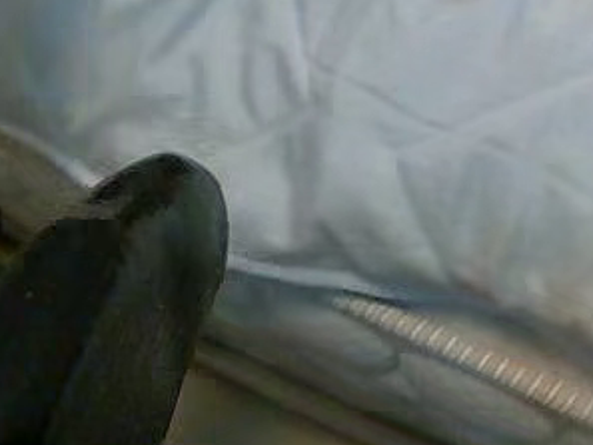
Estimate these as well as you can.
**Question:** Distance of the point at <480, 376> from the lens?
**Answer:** 312 millimetres or so.

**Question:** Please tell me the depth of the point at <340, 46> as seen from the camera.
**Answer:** 272 millimetres from the camera.

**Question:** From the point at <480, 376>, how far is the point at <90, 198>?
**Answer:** About 248 millimetres.

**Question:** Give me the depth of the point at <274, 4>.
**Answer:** Roughly 286 millimetres from the viewpoint.

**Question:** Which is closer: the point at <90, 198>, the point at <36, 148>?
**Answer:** It's the point at <90, 198>.

